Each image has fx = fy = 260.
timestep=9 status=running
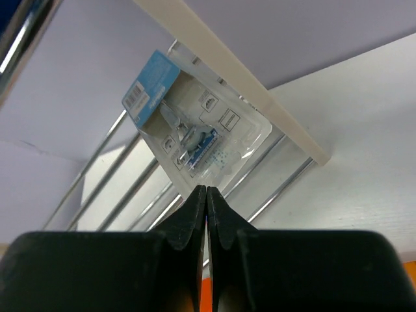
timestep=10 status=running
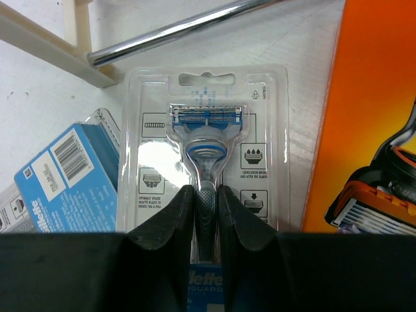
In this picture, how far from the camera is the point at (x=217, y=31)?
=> 17.5 cm
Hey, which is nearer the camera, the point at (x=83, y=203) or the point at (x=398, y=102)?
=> the point at (x=398, y=102)
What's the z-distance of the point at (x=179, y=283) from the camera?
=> 6.7 cm
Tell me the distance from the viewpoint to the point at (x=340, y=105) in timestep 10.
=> 12.7 cm
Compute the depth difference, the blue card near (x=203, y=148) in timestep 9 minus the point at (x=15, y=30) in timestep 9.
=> 10.0 cm
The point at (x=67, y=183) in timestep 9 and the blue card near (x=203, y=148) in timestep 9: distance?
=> 68.0 cm
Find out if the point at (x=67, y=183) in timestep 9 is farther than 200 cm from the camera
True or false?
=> false
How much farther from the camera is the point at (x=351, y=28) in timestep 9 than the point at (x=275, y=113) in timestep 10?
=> 17.4 cm
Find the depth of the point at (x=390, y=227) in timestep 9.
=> 29.4 cm
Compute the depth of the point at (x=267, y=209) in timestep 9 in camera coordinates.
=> 39.4 cm
